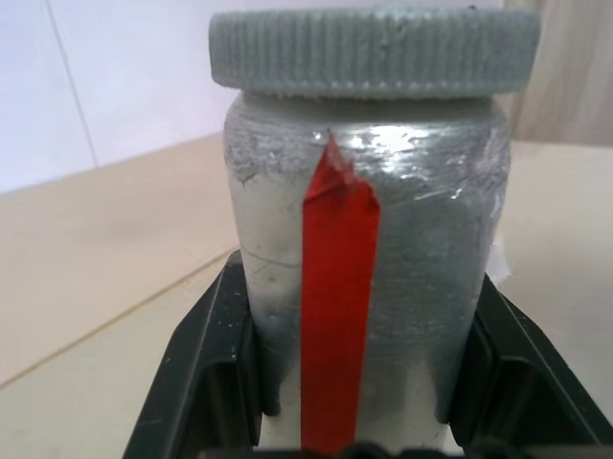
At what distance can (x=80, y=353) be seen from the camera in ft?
0.730

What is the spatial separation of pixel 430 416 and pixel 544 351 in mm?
23

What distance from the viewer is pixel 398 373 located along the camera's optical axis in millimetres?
60

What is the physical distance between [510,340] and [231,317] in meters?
0.046

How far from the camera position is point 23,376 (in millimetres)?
210

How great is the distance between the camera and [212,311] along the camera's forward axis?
6.6 cm

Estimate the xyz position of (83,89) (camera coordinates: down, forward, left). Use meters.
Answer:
(-0.215, 0.561, 0.336)

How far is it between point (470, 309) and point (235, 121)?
4.9 centimetres

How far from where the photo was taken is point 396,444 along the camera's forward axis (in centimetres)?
6.8

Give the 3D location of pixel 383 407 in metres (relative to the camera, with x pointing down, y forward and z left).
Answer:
(0.030, 0.063, -0.013)

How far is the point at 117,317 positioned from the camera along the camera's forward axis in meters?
0.252

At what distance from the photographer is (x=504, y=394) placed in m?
0.061

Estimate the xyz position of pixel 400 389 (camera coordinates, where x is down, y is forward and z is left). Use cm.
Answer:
(2.6, 6.2, -1.5)

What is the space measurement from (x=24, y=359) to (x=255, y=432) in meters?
0.226

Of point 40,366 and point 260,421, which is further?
point 40,366

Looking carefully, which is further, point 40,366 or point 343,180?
point 40,366

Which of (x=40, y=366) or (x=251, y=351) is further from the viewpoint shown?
(x=40, y=366)

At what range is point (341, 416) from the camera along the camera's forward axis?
0.063m

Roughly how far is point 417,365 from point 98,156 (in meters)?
0.653

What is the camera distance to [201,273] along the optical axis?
294 millimetres
